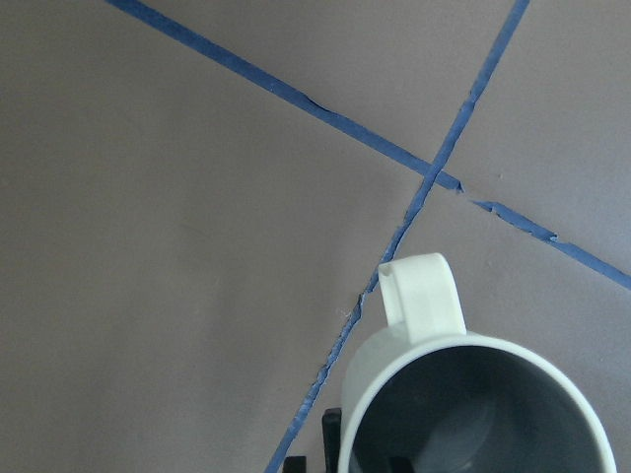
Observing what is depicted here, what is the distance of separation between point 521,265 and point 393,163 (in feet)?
0.463

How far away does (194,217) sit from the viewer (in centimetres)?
32.1

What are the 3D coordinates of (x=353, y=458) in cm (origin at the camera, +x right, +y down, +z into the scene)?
(1.5, 8.6, 17.9)

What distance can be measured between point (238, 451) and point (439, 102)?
31.2cm

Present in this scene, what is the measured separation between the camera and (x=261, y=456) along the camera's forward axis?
1.225 feet

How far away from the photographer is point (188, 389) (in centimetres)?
34.9

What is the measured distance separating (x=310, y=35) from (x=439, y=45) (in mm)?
93

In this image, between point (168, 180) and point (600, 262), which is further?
point (600, 262)

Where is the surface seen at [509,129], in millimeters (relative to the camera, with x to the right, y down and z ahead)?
(146, -83, 348)

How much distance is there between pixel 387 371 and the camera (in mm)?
168

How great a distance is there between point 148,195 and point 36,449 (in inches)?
8.25

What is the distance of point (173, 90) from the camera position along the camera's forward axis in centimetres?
30.0

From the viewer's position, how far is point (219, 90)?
0.305 meters

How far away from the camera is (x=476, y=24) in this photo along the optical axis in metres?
0.325

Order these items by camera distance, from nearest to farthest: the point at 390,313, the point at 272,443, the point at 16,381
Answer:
the point at 390,313, the point at 16,381, the point at 272,443

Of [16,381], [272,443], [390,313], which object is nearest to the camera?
[390,313]

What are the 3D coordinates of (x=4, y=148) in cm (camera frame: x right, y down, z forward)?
(-19.8, -5.8, 29.0)

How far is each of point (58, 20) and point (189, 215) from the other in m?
0.143

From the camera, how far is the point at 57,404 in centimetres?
33.3

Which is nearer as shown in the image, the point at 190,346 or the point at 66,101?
the point at 66,101

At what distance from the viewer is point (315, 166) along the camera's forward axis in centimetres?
32.8

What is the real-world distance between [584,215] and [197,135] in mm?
312

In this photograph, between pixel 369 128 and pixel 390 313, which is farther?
pixel 369 128
